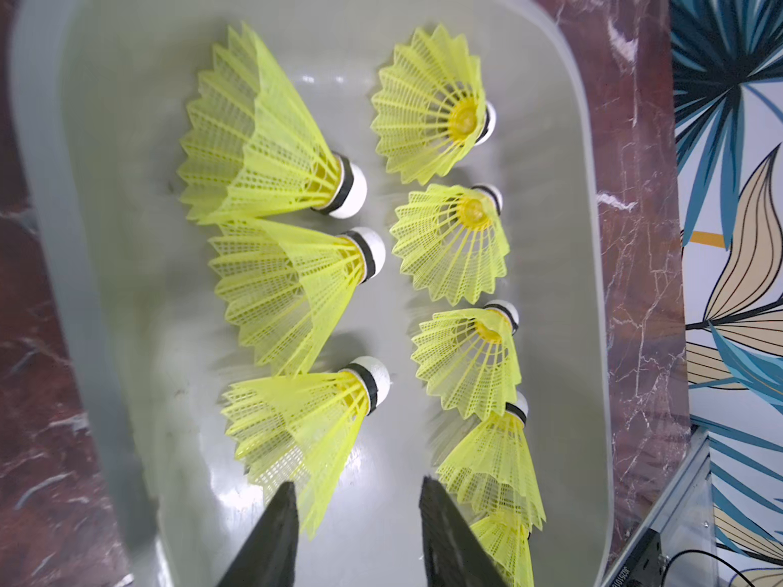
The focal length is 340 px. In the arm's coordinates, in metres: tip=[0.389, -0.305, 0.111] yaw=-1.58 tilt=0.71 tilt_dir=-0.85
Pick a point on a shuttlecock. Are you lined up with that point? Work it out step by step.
Shuttlecock: pixel (294, 431)
Where the gripper would land, going straight down: (307, 447)
Error right in the image ~ -0.005 m
Error up in the image ~ 0.007 m
Image right, in the arm's axes = (cos(yaw), sin(yaw)) = (cos(-1.58), sin(-1.58)) = (-0.009, -1.000)
Image up, in the arm's axes = (-sin(yaw), cos(yaw)) = (1.000, -0.009)
Move = error right * image right + error up * image up = -0.005 * (-0.009, -1.000) + 0.007 * (1.000, -0.009) = (0.007, 0.005) m
Target = tip + move = (0.389, -0.305) + (0.007, 0.005) = (0.396, -0.300) m
Length of the move = sqrt(0.007**2 + 0.005**2) = 0.009 m
Lined up (within 0.02 m)? 0.009 < 0.02, so yes
